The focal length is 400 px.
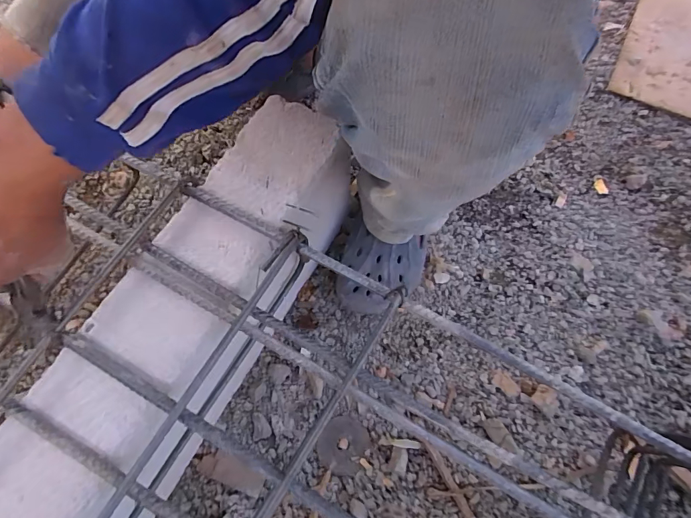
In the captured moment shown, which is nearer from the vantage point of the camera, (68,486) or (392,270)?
(68,486)

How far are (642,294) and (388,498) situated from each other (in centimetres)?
43.6

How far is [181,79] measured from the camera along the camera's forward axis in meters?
0.251

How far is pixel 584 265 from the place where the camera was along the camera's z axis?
1.823ft

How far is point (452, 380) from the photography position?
0.513 m

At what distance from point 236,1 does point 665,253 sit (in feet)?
2.112

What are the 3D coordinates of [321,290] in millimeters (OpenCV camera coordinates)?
(-32, 43, 562)

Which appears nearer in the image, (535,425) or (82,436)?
(82,436)

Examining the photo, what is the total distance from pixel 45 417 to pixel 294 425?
267 millimetres

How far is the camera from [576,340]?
1.742 feet

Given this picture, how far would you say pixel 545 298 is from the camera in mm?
548

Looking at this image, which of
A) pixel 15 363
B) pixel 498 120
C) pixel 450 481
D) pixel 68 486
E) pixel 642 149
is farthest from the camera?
pixel 642 149

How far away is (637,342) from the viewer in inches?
20.73

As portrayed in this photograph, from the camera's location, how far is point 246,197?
390 mm

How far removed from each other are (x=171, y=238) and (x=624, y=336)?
579mm

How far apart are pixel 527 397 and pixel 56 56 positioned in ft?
1.845

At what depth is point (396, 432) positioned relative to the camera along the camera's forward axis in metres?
0.495

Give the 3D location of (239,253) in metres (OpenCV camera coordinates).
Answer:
(-0.097, -0.005, 0.371)

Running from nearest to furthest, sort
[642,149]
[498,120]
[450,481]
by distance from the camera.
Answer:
[498,120] < [450,481] < [642,149]

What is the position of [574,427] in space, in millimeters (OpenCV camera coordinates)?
(290, 214, 495)

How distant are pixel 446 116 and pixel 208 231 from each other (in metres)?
0.279

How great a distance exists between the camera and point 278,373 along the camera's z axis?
1.719 ft
